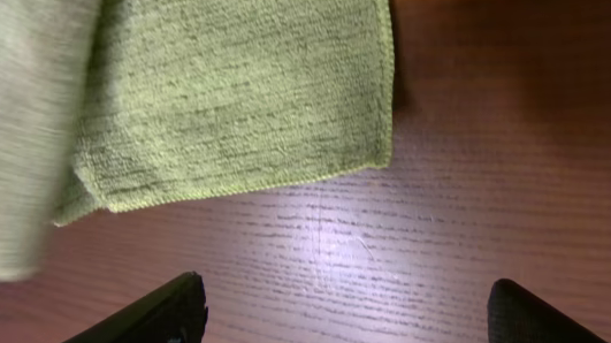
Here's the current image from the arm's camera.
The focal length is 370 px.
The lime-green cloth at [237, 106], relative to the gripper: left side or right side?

left

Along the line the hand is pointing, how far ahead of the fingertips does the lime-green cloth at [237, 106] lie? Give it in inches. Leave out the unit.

3.2

